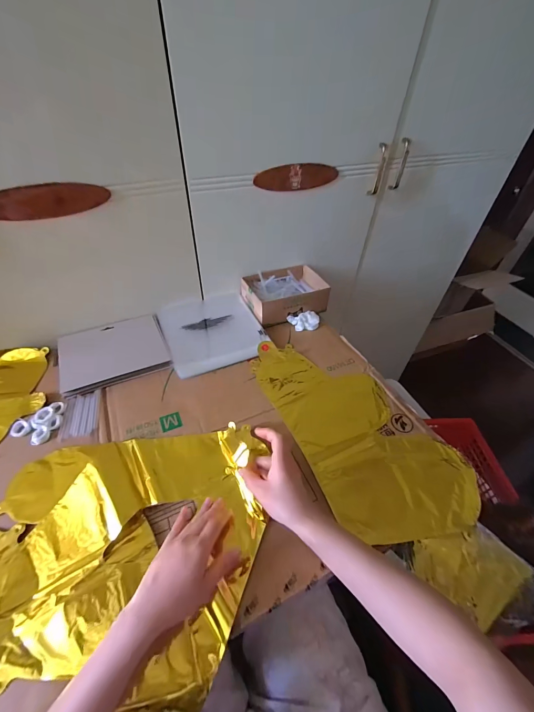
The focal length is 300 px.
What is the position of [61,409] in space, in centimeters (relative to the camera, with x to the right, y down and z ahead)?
(-35.5, 9.2, 51.7)

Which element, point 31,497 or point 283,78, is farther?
point 283,78

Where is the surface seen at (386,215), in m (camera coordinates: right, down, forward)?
(0.585, -0.685, 1.463)

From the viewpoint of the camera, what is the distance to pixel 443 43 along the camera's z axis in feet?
3.612

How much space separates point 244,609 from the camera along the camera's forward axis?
1.153 ft

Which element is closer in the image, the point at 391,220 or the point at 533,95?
the point at 533,95

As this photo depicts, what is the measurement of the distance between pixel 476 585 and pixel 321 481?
0.403 m

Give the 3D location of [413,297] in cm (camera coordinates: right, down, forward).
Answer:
(66.9, -26.8, 136.8)

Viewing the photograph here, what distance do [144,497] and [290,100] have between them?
2.587 feet

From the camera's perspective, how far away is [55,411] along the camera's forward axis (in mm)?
513

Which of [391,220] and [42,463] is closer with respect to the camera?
[42,463]

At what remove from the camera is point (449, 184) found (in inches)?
46.12

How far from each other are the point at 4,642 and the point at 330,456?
44.2 cm

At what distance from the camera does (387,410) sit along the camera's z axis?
1.813ft

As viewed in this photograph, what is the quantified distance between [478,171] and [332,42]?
2.592ft

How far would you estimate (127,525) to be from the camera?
394 millimetres

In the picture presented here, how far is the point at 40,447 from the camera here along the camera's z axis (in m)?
0.471

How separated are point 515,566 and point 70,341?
3.213ft

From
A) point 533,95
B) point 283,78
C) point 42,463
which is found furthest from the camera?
point 533,95

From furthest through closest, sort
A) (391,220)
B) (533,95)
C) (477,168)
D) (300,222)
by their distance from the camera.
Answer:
1. (391,220)
2. (477,168)
3. (533,95)
4. (300,222)

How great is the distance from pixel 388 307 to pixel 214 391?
1218 millimetres

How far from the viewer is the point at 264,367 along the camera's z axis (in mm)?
606

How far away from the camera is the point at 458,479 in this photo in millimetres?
463
